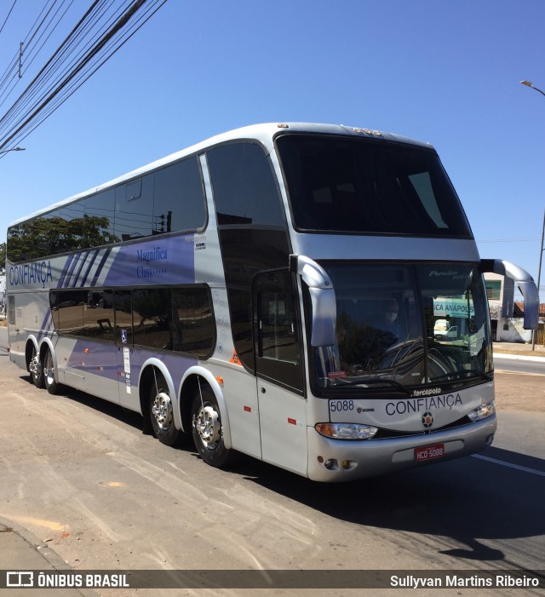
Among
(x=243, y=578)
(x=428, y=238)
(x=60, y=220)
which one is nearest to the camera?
(x=243, y=578)

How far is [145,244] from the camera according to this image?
9016mm

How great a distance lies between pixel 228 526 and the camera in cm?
546

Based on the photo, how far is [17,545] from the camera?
4977 mm

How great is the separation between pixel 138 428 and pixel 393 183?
5.87 metres

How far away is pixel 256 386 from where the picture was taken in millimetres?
6387

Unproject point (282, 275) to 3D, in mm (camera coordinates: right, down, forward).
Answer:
(95, -224, 5895)

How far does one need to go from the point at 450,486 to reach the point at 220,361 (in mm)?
2937

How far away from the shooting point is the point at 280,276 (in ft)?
19.4

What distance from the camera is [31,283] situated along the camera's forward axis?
14.6m

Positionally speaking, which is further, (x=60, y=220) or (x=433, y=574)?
(x=60, y=220)

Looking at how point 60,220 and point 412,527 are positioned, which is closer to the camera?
point 412,527

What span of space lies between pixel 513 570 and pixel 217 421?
3675mm

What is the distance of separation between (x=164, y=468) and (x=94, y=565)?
2743mm

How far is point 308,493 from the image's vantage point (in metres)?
6.49

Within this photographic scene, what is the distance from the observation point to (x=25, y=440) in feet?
28.7

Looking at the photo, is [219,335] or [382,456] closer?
[382,456]

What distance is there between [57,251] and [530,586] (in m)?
11.0

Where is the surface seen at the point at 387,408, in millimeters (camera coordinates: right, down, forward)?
(1051, 1008, 5562)

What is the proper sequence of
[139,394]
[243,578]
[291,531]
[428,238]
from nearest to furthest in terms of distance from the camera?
[243,578] → [291,531] → [428,238] → [139,394]

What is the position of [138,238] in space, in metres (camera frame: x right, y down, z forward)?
(-2.04, -0.91, 9.22)

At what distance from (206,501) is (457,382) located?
2811 mm

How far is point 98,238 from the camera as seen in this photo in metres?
10.8
